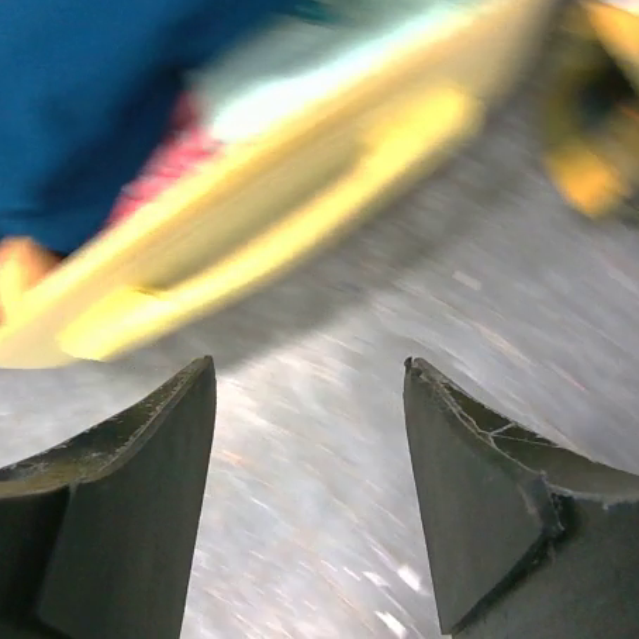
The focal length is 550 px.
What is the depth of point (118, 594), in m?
0.076
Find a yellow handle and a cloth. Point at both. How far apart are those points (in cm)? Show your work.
Yellow handle: pixel (401, 147), depth ~ 24.2 cm
Cloth: pixel (26, 82), depth ~ 20.2 cm
Gap in the image plane ~ 14.6 cm
Depth gap = 24.2 - 20.2 = 4.0 cm
Straight-line distance = sqrt(gap in the image plane**2 + depth gap**2) = sqrt(14.6**2 + 4.0**2) = 15.1 cm
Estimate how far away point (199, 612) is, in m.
0.303
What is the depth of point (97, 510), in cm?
6.8
